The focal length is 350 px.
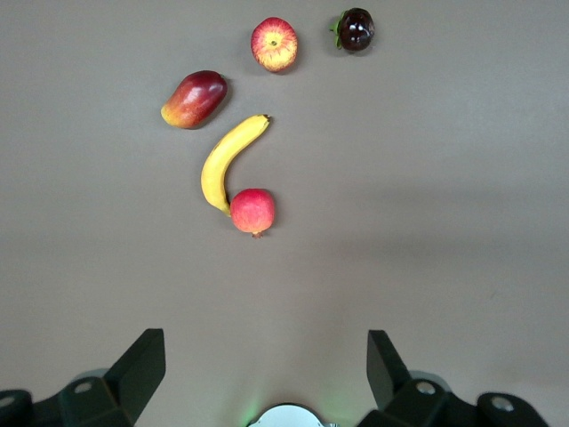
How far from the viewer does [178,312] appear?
69.7 cm

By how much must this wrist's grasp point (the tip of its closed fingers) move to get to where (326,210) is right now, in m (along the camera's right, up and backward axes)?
(0.083, 0.075, -0.473)

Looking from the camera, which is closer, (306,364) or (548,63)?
(548,63)

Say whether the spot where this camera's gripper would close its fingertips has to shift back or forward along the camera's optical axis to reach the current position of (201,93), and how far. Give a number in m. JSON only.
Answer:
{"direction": "forward", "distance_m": 0.388}

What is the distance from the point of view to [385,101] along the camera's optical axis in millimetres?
592

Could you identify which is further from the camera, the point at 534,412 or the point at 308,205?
the point at 308,205

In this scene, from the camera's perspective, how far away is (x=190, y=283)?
68.2 cm

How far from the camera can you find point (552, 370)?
2.230 ft

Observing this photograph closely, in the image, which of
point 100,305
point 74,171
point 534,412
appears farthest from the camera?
point 100,305

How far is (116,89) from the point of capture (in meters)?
0.612

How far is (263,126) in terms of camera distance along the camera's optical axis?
23.06 inches

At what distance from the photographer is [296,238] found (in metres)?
0.651

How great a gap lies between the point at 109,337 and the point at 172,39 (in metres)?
0.598

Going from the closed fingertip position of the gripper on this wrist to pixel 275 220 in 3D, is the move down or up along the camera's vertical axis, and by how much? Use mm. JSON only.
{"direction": "up", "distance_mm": 57}

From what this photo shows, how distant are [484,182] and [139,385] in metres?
0.644

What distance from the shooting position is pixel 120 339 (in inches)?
28.20

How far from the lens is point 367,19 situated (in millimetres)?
525

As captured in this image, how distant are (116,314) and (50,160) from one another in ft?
1.072

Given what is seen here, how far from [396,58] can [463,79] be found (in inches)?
4.68

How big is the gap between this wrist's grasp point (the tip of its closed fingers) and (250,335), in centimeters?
56.7

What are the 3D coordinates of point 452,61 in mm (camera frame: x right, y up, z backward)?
(278, 261, -574)

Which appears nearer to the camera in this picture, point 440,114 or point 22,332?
point 440,114

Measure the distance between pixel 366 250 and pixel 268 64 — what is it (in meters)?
0.367

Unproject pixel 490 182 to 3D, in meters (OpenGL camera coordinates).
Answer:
(0.362, 0.062, -0.610)

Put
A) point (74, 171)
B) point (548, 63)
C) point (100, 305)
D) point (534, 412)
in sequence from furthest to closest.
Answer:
point (100, 305)
point (74, 171)
point (548, 63)
point (534, 412)

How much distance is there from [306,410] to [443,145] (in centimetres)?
59.1

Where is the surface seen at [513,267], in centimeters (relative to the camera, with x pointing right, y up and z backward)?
(42.4, -9.4, -64.0)
